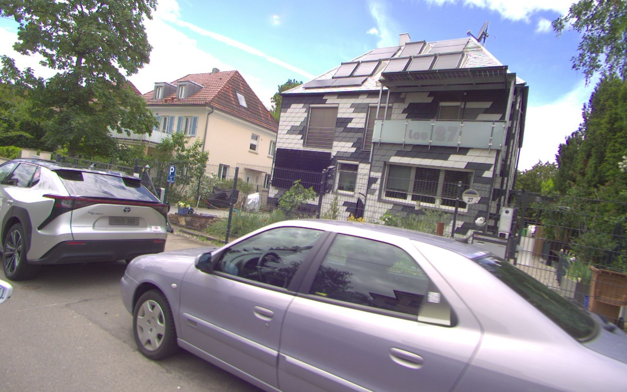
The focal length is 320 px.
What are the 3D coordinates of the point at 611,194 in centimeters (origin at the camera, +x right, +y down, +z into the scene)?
(671, -23, 729)

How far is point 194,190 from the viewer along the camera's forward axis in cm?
1943

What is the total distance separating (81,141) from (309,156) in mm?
11892

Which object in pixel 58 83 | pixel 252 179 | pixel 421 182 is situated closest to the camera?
pixel 421 182

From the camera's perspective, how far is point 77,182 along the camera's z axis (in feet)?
14.7

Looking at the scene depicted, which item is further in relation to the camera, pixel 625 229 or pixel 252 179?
pixel 252 179

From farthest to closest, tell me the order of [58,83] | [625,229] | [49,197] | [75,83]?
[75,83] → [58,83] → [625,229] → [49,197]

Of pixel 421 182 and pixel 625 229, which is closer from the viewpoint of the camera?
pixel 625 229

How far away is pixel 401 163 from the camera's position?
1344cm

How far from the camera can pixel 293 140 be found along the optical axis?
1787cm

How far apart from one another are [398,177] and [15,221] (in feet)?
40.0

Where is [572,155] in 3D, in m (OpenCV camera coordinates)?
(13.84, -2.53, 17.28)

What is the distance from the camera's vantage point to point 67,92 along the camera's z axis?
15.8 m

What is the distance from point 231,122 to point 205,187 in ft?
22.0

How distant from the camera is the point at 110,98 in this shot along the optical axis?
52.6 feet

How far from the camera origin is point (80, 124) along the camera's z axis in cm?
1425

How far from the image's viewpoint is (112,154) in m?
17.6

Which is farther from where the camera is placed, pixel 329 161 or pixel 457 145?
pixel 329 161

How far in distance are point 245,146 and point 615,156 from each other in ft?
73.8

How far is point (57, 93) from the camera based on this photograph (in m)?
15.6

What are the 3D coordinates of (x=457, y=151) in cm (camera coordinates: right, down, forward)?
(535, -194, 1213)

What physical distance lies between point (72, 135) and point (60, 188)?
13.5m

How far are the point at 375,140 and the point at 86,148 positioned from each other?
15.1 metres
